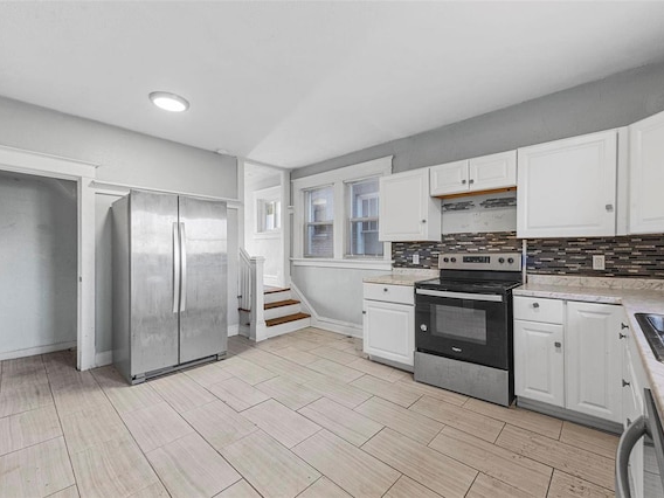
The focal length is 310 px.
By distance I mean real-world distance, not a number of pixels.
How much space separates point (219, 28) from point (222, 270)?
2.24 m

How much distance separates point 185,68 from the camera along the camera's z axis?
2182mm

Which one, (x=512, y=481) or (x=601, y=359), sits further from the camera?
(x=601, y=359)

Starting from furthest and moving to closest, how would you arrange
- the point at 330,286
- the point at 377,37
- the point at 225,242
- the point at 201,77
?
the point at 330,286, the point at 225,242, the point at 201,77, the point at 377,37

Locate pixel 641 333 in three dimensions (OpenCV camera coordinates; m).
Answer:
(1.20, 0.33, 1.18)

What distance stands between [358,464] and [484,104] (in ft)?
9.86

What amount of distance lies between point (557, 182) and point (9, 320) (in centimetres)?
553

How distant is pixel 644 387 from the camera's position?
955 mm

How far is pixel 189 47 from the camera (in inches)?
77.3

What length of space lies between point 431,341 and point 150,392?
2460 mm

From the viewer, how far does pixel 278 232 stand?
19.2ft

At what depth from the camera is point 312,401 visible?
2423 millimetres

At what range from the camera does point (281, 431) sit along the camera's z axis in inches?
80.2

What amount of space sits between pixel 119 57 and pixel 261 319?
2991 mm

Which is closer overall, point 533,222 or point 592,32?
point 592,32

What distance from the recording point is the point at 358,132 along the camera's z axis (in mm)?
3461

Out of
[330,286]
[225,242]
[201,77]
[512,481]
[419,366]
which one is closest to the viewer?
[512,481]

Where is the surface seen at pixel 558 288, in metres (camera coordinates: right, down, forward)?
(1.73, 0.30, 2.32)

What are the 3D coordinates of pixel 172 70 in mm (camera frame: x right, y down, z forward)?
(-1149, -1285, 2208)

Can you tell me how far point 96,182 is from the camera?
3.12m

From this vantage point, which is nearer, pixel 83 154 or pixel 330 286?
pixel 83 154

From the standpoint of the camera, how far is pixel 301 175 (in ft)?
16.1

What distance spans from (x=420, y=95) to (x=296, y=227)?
9.45 ft
